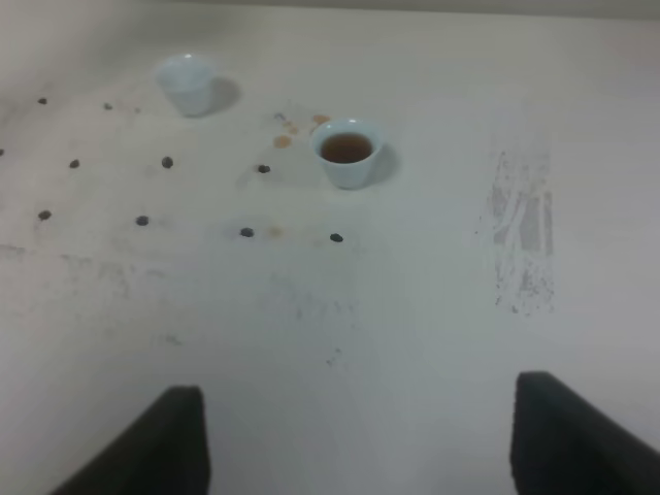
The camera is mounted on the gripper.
> State the lateral offset of the filled cup with respect to the gripper tips. Reply in plain English.
2.3 cm to the right, approximately.
> I'd like the distance from the camera to the filled cup. Reply in plain English.
Around 52.0 cm.
